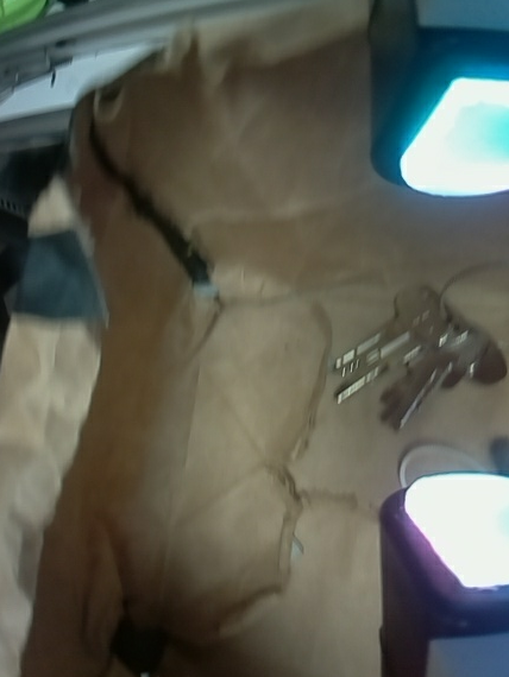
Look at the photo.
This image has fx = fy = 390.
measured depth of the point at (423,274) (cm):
16.8
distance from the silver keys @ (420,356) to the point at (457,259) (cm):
4.5
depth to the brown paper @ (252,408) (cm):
17.7
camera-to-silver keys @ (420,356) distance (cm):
16.1
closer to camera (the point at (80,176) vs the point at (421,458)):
point at (80,176)
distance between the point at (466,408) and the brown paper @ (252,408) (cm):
8.9
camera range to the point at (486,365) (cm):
15.2
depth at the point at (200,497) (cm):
17.1
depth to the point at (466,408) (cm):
15.1
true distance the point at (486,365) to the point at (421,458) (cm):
4.6
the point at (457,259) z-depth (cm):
16.4
